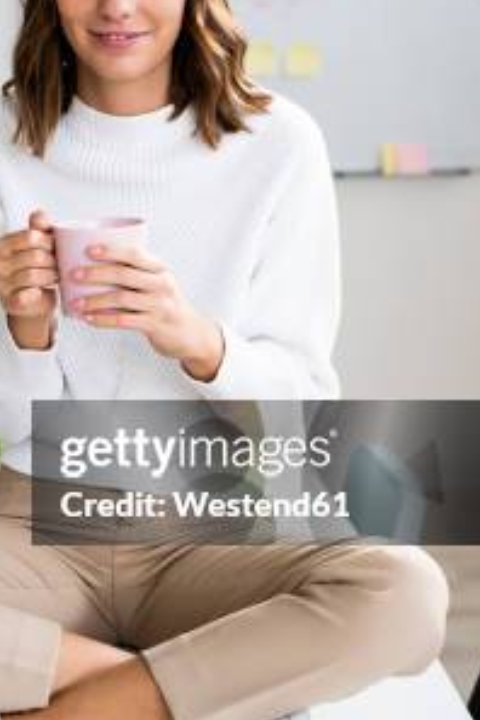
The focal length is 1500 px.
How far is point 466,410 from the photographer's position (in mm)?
3535

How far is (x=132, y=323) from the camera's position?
139 centimetres

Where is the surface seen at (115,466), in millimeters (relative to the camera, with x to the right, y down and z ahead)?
(-134, 114, 1616)

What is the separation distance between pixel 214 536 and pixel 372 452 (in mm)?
464

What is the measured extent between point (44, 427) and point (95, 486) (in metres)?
0.09

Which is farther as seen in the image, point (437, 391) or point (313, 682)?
point (437, 391)

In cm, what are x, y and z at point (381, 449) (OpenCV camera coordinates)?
(20, 12, 214)

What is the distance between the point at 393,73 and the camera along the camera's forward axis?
3.39m

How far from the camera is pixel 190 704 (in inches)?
49.0

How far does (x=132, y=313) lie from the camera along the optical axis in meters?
1.39

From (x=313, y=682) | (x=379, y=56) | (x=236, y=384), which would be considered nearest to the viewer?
(x=313, y=682)

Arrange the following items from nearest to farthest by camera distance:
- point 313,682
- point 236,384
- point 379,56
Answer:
point 313,682 < point 236,384 < point 379,56

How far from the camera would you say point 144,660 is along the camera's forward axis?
1297mm

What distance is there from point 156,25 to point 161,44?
0.03m

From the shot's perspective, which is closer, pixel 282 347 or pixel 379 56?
pixel 282 347

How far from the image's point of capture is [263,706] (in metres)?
1.26

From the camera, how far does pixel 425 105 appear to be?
3417 millimetres

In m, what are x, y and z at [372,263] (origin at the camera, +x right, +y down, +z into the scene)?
(0.31, -0.23, 3.50)

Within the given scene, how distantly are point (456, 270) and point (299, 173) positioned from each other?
1881 millimetres

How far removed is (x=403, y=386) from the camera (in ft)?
11.7

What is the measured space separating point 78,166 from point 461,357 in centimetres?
201

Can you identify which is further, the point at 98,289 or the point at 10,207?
the point at 10,207

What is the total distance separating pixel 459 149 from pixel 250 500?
199 centimetres
